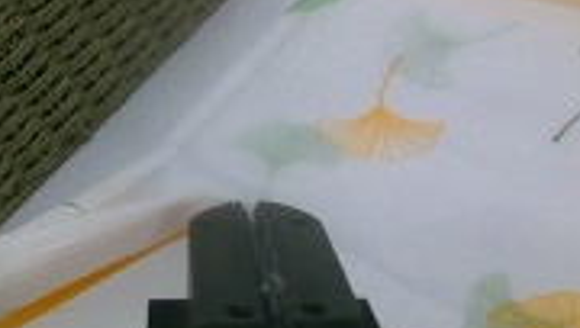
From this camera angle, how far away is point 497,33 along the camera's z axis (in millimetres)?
338

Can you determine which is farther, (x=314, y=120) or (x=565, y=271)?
(x=314, y=120)

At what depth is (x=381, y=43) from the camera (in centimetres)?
35.4

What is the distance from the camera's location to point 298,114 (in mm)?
338

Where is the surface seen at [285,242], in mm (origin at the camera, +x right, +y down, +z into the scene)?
(-1, 12, 102)

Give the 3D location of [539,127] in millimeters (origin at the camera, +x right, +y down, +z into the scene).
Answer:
(99, -14, 300)

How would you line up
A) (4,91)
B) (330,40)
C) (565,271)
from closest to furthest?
(565,271), (4,91), (330,40)

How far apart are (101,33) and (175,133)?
65 millimetres

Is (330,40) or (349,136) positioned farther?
(330,40)

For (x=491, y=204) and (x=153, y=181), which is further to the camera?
(x=153, y=181)

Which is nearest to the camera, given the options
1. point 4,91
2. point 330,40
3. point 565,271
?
point 565,271

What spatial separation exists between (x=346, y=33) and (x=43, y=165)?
0.167 meters

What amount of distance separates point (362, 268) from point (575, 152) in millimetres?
93

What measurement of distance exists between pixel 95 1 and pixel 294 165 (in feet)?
0.432

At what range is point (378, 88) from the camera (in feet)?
1.103

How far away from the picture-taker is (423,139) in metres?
0.310

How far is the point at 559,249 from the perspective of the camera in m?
0.263

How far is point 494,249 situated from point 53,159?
216 millimetres

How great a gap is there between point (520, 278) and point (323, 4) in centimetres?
18.7

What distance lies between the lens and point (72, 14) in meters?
0.338

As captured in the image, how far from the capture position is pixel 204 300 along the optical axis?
8.4 centimetres

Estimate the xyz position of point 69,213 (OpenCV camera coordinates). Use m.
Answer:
(-0.109, 0.024, 0.334)

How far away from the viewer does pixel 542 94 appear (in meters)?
0.310
